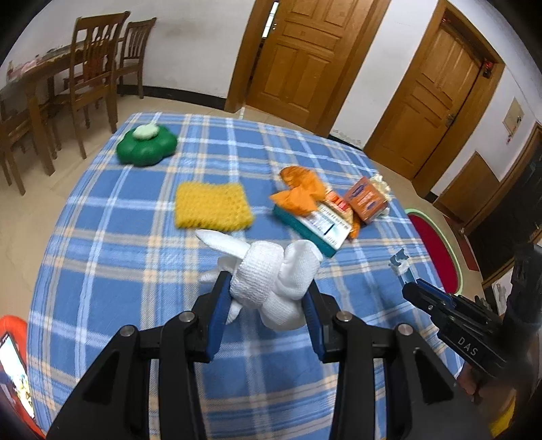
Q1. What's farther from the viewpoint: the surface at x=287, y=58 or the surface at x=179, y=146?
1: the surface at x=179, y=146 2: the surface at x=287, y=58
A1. 2

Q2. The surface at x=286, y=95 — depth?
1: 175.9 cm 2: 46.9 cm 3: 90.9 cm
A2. 1

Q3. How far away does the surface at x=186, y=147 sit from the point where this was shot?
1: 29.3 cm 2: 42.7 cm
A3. 1

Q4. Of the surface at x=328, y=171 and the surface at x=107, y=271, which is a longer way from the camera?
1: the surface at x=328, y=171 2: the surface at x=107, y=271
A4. 1

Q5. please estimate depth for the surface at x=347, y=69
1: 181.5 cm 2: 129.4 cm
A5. 2

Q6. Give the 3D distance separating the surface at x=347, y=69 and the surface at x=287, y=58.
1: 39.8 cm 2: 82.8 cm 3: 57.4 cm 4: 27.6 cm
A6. 3

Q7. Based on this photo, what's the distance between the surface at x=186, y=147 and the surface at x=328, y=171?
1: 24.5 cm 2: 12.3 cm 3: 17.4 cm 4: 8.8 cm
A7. 1

